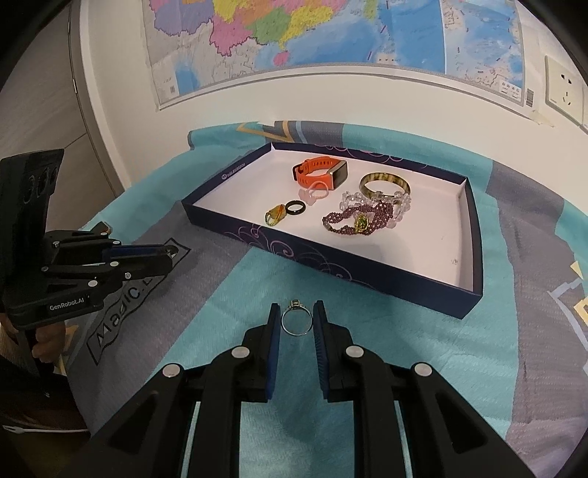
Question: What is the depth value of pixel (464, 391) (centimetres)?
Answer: approximately 9.3 cm

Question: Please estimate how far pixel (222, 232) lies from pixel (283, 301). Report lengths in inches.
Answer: approximately 4.1 in

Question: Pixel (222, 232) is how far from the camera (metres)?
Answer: approximately 0.222 m

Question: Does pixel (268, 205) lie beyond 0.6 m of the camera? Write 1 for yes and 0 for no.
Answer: 0

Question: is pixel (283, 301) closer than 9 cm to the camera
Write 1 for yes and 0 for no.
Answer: 0

